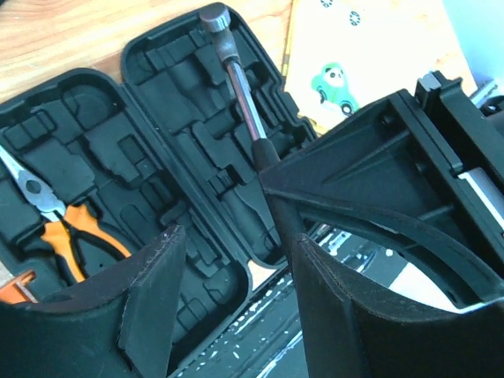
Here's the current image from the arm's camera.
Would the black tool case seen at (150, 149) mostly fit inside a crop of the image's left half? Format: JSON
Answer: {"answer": "yes"}
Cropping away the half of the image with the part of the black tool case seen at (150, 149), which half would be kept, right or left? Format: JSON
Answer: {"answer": "right"}
